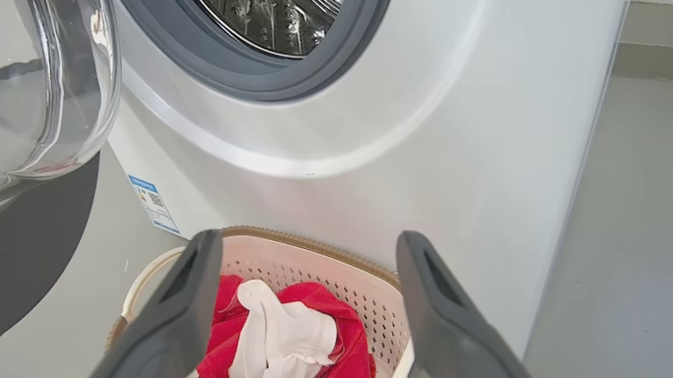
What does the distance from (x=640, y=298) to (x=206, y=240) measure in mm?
657

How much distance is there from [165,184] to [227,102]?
223 mm

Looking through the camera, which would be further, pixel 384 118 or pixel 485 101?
pixel 384 118

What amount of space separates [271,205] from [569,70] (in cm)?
33.9

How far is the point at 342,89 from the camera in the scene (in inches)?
15.66

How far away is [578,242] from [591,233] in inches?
1.23

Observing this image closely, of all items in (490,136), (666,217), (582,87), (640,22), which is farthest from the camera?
(640,22)

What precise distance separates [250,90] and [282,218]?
0.518 ft

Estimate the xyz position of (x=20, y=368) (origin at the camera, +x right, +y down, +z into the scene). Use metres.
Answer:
(-0.471, 0.267, 0.595)

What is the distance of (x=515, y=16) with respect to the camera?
277 millimetres

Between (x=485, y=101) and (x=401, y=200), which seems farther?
(x=401, y=200)

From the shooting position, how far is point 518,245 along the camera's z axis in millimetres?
380

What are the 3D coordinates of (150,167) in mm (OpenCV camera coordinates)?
(-278, -32, 630)

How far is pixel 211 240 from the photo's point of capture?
0.099m

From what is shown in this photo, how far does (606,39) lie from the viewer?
26.3 centimetres

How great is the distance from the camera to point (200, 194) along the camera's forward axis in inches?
23.67

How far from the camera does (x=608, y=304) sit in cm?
58.8

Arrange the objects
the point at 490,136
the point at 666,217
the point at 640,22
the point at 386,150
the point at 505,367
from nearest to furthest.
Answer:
the point at 505,367, the point at 490,136, the point at 386,150, the point at 666,217, the point at 640,22

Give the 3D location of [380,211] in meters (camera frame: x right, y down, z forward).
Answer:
(0.040, 0.023, 0.437)

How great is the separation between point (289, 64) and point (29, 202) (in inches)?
10.66

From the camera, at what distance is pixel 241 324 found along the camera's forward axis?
18.55 inches

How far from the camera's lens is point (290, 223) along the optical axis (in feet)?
1.730

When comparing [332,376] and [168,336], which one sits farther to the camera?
[332,376]
